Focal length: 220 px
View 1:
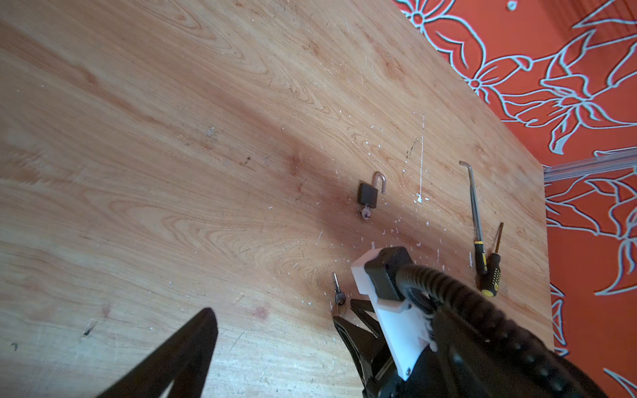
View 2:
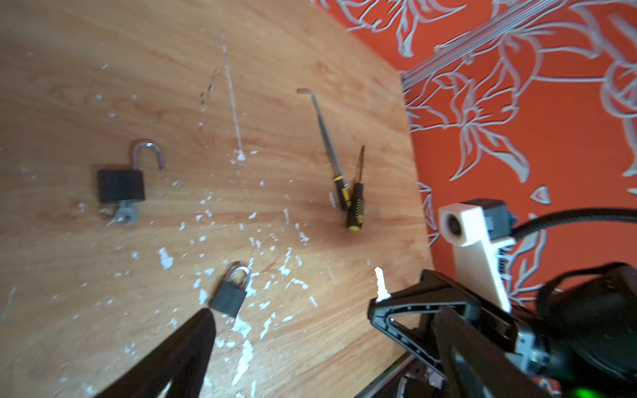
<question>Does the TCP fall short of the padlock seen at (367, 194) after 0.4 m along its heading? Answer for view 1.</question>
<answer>No</answer>
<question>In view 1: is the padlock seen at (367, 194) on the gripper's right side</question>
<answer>Yes</answer>
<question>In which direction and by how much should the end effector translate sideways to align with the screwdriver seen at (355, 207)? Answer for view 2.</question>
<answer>Right 0.063 m</answer>
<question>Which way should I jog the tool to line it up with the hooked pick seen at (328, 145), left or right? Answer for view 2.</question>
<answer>Right</answer>
